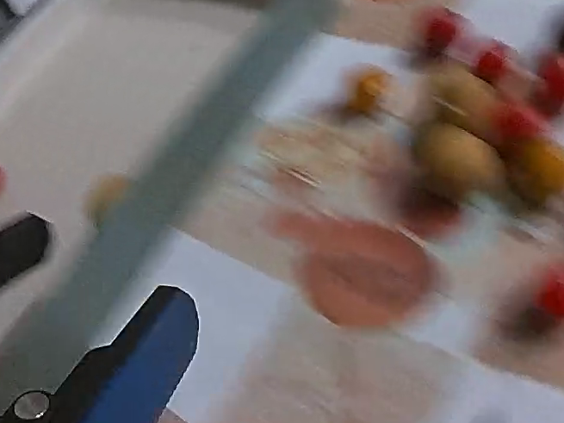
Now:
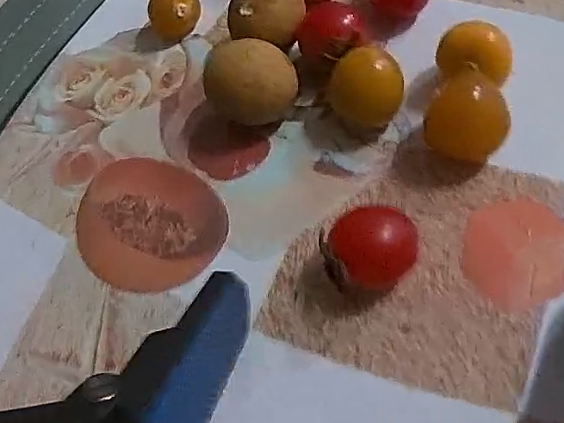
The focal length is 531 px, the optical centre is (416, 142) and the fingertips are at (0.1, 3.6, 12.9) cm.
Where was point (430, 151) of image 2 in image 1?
out of view
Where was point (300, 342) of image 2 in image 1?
[508, 368]
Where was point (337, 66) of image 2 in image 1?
[522, 153]
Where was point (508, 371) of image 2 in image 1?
out of view
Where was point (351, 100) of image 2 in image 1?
[535, 180]
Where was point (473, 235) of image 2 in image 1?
out of view
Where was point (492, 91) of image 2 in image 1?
out of view
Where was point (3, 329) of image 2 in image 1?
[241, 363]
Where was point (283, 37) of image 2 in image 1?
[477, 126]
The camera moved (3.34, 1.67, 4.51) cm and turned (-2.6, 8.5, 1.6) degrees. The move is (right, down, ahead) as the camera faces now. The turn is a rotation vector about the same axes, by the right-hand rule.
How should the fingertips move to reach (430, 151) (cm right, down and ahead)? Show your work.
Same point in image 1: out of view, so can't triangulate
Estimated depth ≈ 14.5 cm
Right of the camera = (x - centre x) × depth / focal length = (430 - 416) × 14.5 / 531 = 0.4 cm
Down from the camera = (y - centre y) × depth / focal length = (151 - 142) × 14.5 / 531 = 0.2 cm
From the fingertips = (right, down, depth) - fingertips = (0.4, 0.2, 14.5) - (0.1, 3.6, 12.9) = (0.3, -3.4, 1.6) cm
If I closed now, would that point be between the fingertips? no
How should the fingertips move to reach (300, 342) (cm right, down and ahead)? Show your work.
Same point in image 1: (508, 368)
Lens distortion: too large to triangulate
Estimated depth ≈ 11.5 cm
Right of the camera ≈ -2.7 cm
Down from the camera ≈ 4.6 cm
From the fingertips = (right, down, depth) - fingertips = (-2.7, 4.6, 11.5) - (0.1, 3.6, 12.9) = (-2.8, 1.0, -1.4) cm
If I closed now, would that point be between the fingertips? maybe
